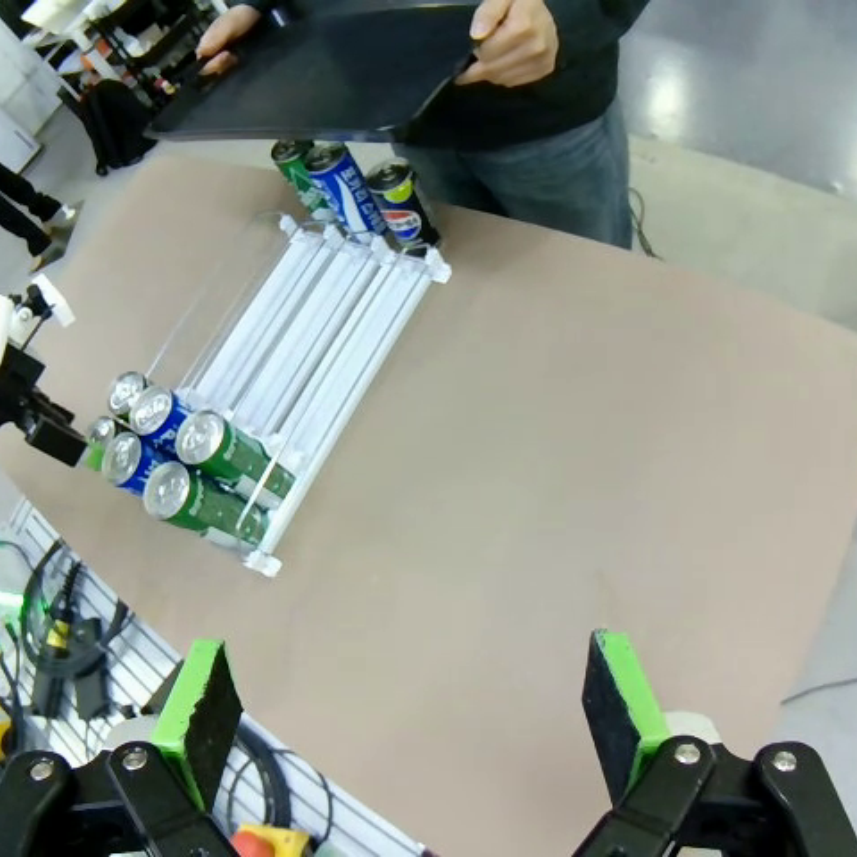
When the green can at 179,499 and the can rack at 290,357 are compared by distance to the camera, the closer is the green can.
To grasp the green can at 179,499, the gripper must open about 45 millimetres.
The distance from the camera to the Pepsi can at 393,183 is 626 millimetres.
